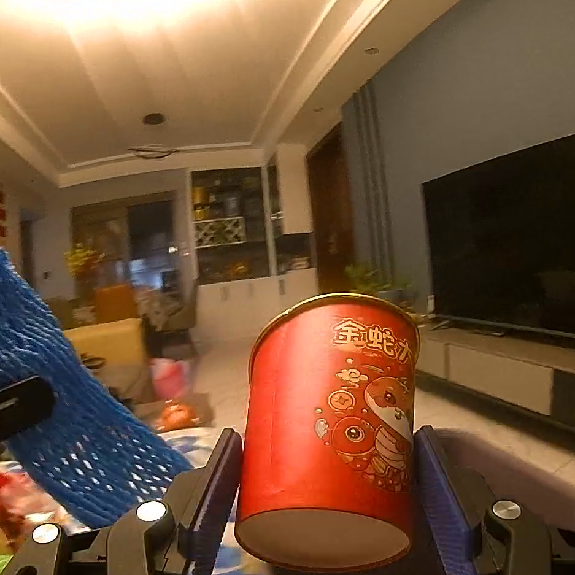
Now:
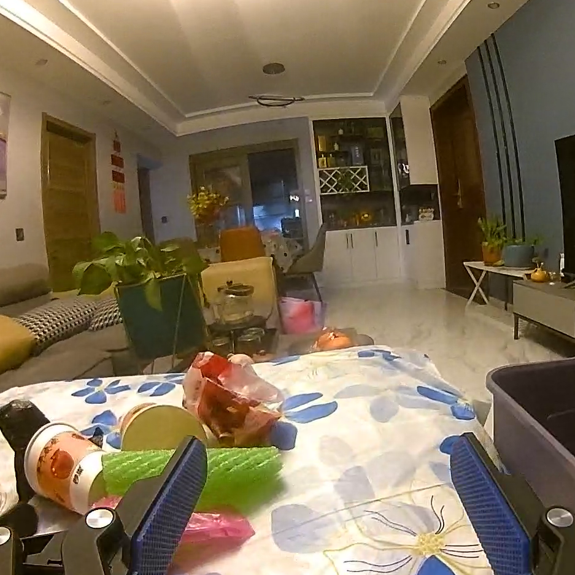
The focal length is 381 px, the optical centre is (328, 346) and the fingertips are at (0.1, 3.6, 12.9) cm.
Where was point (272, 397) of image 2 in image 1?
[43, 509]
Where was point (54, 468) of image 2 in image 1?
out of view
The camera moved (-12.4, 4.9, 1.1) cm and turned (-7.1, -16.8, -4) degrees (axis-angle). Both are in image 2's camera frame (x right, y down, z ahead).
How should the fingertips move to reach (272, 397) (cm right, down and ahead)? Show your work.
Match in image 1: (43, 509)
Lens distortion: too large to triangulate
Depth ≈ 30.0 cm
Right of the camera = (x - centre x) · depth / focal length = (272 - 328) · 30.0 / 381 = -4.4 cm
Down from the camera = (y - centre y) · depth / focal length = (397 - 346) · 30.0 / 381 = 4.0 cm
Offset = (right, down, depth) - fingertips = (-4.4, 4.0, 30.0) - (0.1, 3.6, 12.9) = (-4.5, 0.4, 17.1) cm
Is that point where the fingertips would close? no
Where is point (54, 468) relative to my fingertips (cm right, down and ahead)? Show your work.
Match in image 1: out of view, so can't triangulate
Depth ≈ 22.3 cm
Right of the camera ≈ -20.9 cm
Down from the camera ≈ 9.3 cm
Offset = (right, down, depth) - fingertips = (-20.9, 9.3, 22.3) - (0.1, 3.6, 12.9) = (-21.0, 5.7, 9.4) cm
Is that point where the fingertips would close? no
